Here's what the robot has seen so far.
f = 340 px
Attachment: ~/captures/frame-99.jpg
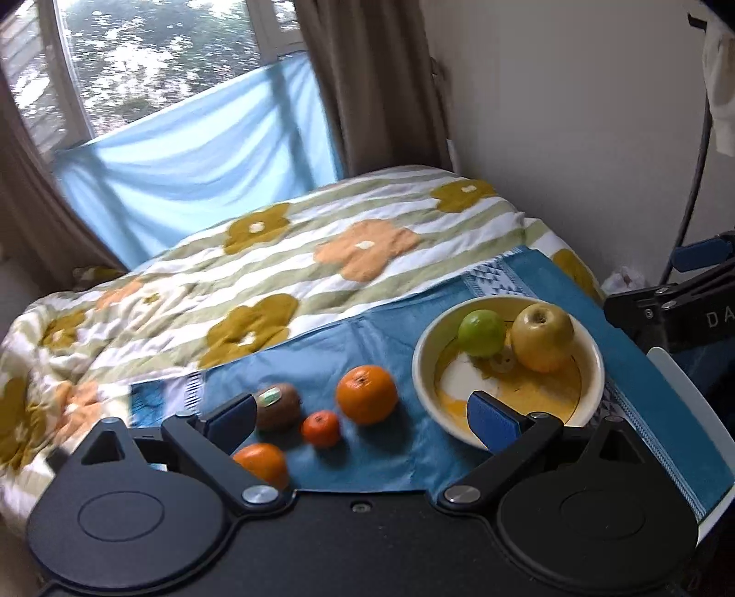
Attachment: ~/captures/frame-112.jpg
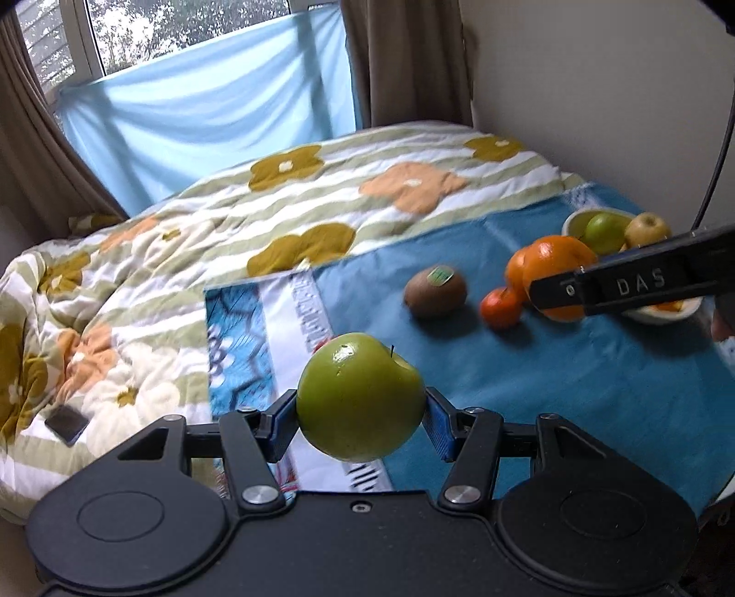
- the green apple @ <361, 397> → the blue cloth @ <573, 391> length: 9.0 inches
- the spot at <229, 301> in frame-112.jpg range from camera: 14.7 inches
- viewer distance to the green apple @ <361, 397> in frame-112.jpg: 4.6 inches
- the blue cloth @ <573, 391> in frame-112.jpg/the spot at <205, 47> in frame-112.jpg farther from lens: the spot at <205, 47> in frame-112.jpg
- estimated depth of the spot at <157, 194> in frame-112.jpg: 52.6 inches
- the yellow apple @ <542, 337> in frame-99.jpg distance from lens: 12.0 inches
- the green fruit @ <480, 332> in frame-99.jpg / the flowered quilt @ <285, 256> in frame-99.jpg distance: 30.5 inches
